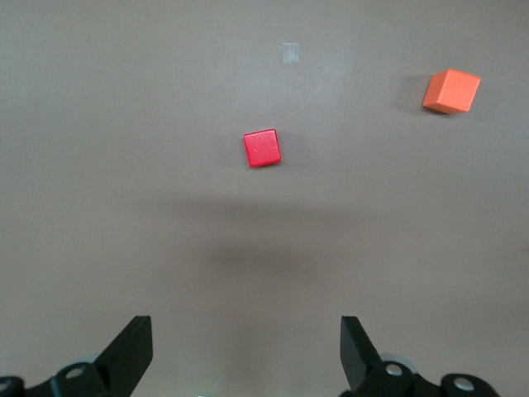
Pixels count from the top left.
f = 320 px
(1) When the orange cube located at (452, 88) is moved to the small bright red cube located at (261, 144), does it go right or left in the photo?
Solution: left
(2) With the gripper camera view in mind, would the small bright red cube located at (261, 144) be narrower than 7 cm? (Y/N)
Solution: Y
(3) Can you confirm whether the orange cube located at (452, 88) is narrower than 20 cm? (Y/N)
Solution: Y
